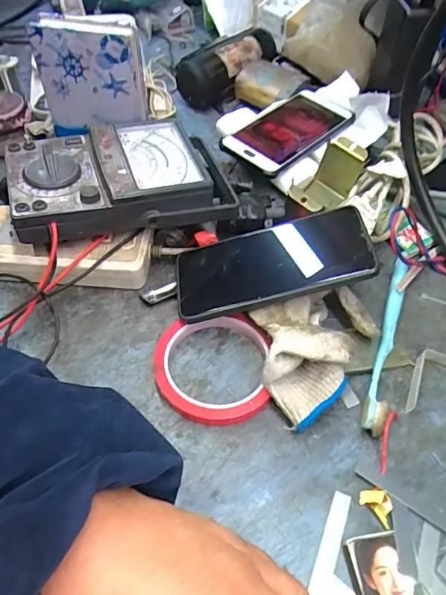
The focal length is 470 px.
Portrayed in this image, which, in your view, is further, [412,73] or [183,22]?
[183,22]

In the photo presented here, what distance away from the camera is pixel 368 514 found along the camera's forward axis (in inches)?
12.51

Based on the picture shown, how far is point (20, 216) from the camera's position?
373mm

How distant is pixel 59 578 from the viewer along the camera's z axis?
19.7cm

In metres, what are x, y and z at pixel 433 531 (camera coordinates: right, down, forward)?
(0.138, 0.153, 0.310)

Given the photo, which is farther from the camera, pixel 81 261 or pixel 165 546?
pixel 81 261

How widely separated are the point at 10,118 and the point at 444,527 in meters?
0.538

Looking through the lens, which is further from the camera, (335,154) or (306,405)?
(335,154)

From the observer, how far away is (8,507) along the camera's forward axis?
19.8 cm

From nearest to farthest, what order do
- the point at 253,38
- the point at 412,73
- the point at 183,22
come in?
the point at 412,73, the point at 253,38, the point at 183,22

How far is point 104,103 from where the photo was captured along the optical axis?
467 mm

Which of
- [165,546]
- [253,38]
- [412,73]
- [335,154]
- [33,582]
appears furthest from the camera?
[253,38]

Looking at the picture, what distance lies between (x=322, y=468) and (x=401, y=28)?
0.465 metres

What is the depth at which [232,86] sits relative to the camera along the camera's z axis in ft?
2.012

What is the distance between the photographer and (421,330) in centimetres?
40.8

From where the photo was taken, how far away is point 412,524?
311mm

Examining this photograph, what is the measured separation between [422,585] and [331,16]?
1.891 ft

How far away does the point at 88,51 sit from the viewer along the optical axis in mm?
419

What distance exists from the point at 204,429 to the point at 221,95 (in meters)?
0.440

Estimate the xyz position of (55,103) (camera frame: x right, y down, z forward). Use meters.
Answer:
(-0.172, -0.200, 0.488)

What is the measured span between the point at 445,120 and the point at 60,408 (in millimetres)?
551

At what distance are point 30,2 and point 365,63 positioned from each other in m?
0.526

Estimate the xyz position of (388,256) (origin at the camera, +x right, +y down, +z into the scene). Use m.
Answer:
(0.162, -0.040, 0.464)
